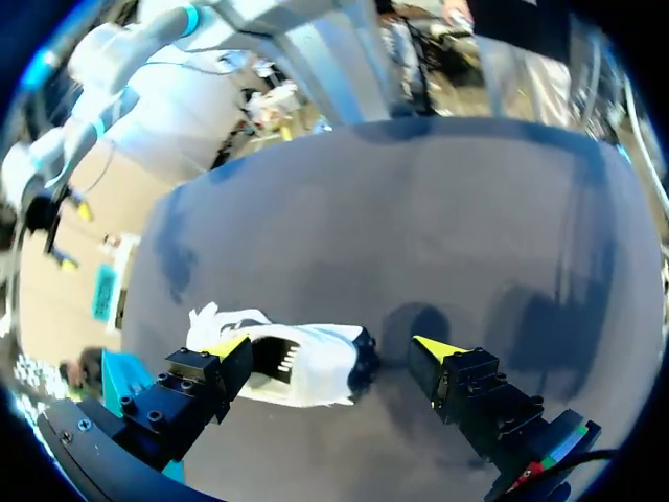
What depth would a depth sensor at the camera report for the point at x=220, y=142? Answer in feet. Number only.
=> 7.0
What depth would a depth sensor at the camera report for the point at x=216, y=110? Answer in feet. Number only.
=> 6.4
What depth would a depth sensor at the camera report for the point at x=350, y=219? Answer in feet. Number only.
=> 1.0
